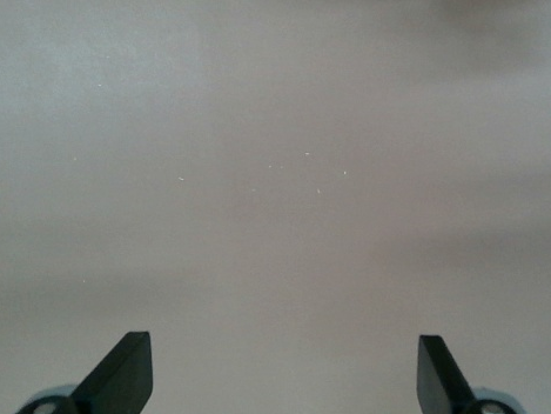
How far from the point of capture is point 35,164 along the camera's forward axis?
1.882ft

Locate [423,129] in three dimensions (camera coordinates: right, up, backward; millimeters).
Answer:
(171, 89, -509)

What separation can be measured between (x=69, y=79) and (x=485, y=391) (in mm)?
646

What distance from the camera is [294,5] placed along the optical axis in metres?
0.491

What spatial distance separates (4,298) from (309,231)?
40.6 centimetres

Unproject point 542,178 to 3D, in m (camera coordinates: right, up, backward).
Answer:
(0.315, 0.033, -0.507)

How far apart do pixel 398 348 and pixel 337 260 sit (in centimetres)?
14.4

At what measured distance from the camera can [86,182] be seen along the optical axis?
1.880ft

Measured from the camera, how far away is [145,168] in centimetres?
56.0

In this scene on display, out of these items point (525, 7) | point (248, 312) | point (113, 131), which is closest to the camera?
point (525, 7)

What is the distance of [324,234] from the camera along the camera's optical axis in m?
0.556

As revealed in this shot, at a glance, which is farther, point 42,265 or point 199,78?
point 42,265

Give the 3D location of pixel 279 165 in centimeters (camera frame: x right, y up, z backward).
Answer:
(0.5, 5.0, -54.0)

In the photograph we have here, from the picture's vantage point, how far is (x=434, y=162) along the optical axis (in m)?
0.517

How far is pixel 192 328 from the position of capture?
608 millimetres

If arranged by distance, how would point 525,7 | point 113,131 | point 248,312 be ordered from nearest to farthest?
point 525,7 < point 113,131 < point 248,312

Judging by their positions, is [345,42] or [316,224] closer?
[345,42]

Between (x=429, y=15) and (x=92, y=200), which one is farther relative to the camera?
(x=92, y=200)

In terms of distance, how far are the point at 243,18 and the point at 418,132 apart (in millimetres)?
237

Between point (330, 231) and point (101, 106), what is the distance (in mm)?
308

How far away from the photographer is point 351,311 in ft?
1.895

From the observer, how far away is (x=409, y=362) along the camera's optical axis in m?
0.587

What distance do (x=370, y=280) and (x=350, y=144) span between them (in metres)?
0.173
